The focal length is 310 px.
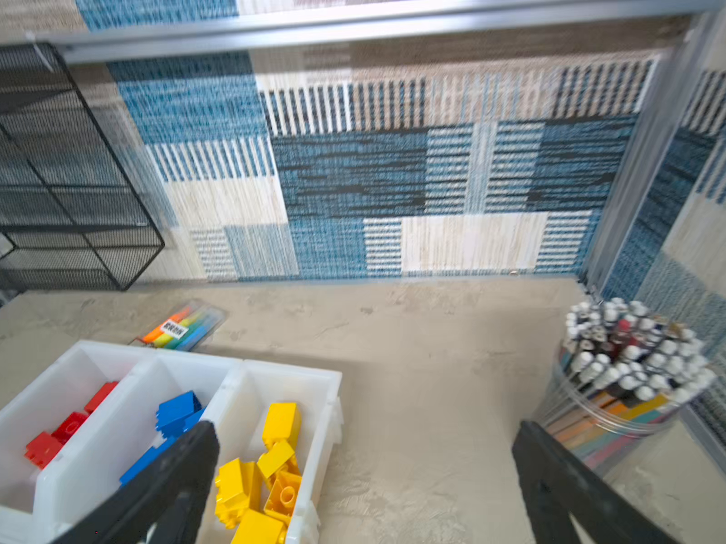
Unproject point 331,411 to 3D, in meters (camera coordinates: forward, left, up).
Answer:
(0.309, 0.031, -0.131)

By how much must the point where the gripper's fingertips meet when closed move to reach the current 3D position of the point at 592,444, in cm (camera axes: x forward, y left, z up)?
(14.5, -18.1, -7.8)

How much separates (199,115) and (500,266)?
582mm

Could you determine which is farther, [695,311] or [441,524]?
[695,311]

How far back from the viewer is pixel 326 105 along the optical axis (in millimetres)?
466

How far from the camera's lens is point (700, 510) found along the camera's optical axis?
288mm

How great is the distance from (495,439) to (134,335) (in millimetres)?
574

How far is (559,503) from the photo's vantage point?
7.6 centimetres

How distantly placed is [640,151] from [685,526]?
1.436 feet

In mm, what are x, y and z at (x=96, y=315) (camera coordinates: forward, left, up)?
(579, 499, -76)

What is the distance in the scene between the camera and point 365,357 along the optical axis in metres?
0.453

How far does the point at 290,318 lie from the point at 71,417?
29.3 cm

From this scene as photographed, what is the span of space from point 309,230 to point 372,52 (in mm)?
288

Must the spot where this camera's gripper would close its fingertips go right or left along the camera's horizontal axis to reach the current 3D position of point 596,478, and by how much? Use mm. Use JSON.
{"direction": "right", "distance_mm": 54}

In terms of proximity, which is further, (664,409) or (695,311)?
(695,311)

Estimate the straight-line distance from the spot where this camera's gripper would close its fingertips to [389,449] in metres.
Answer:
0.294

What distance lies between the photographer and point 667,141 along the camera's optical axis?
42.5 centimetres

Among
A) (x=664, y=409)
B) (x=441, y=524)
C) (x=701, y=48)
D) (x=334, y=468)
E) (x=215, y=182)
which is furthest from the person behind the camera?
(x=215, y=182)

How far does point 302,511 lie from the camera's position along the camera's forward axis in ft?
0.808

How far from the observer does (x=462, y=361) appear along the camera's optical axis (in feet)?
1.426

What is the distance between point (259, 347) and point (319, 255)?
0.203 m

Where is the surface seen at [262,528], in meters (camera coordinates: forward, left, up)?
(0.276, 0.090, -0.214)

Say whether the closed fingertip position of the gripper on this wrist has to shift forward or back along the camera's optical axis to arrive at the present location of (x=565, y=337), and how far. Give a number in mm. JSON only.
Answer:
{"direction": "forward", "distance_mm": 144}

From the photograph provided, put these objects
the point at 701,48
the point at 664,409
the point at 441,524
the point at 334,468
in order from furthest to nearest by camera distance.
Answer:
the point at 701,48, the point at 334,468, the point at 441,524, the point at 664,409

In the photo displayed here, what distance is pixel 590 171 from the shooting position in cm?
48.8

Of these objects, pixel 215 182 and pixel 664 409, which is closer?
pixel 664 409

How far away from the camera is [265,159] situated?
517 millimetres
